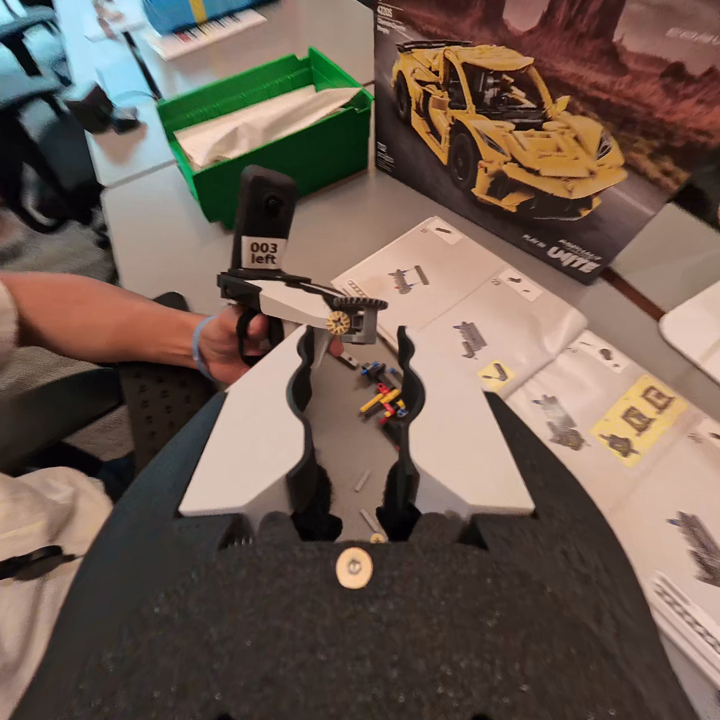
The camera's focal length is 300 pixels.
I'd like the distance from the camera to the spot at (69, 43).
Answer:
87.1 centimeters
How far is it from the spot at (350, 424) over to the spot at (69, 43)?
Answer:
139.1 centimeters
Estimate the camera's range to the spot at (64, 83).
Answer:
218.7 centimeters
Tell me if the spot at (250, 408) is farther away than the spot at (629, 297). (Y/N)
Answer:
N
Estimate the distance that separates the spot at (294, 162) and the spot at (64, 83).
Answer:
318.4 centimeters
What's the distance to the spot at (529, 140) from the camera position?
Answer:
32.7 centimeters
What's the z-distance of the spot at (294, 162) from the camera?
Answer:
44.4 centimeters
